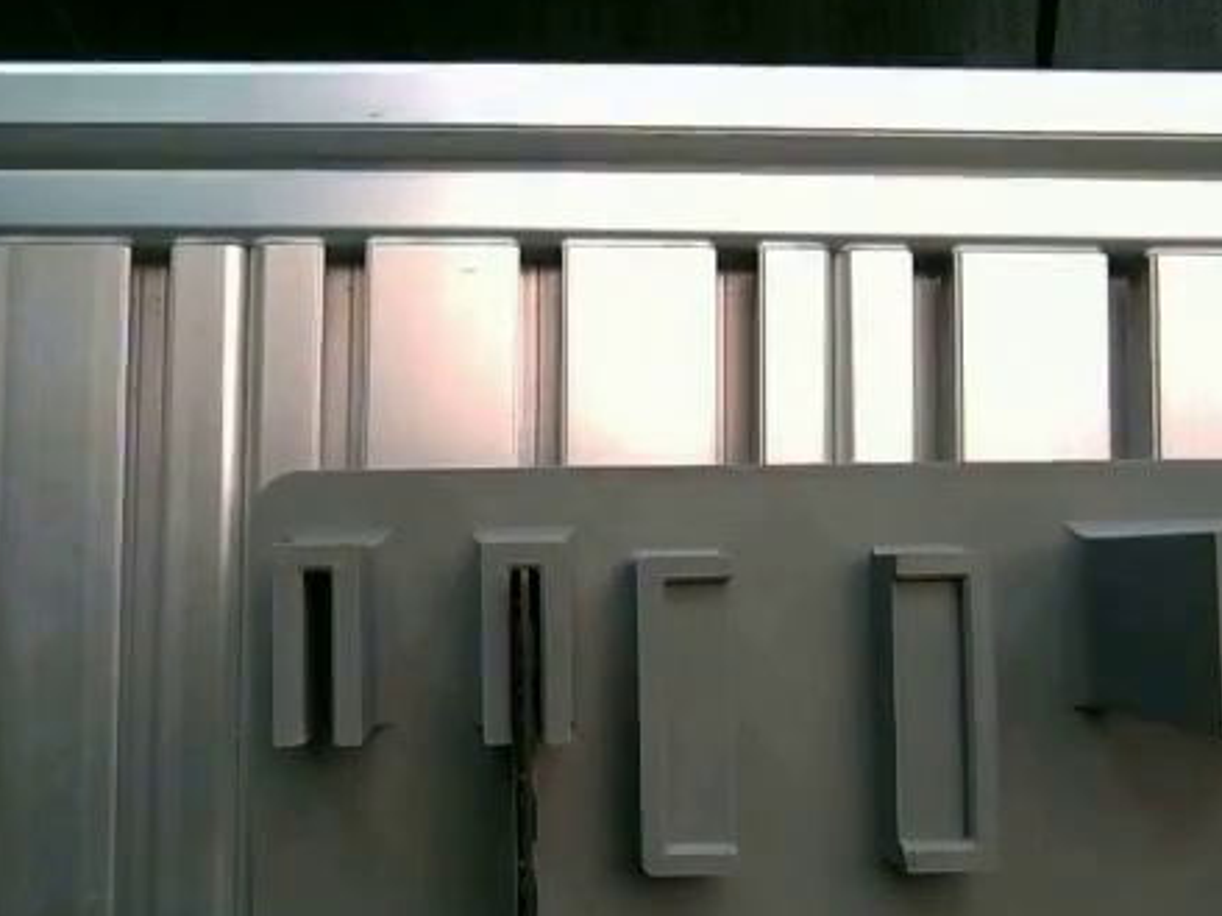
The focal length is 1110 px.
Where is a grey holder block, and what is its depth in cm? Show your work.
Position in the image: (928, 594)
Opposite edges: (930, 549), (940, 872)
Size in the image = sqrt((940 - 930)^2 + (872 - 549)^2) = 323 px
True size: about 5.9 cm
Distance = focal length * true size / size in the image = 1110 * 5.9 / 323 = 20.3 cm
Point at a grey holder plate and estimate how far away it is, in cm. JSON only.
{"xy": [836, 761], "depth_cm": 21.1}
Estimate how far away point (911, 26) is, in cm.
103.9
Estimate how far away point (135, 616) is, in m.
0.219
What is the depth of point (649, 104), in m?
0.222
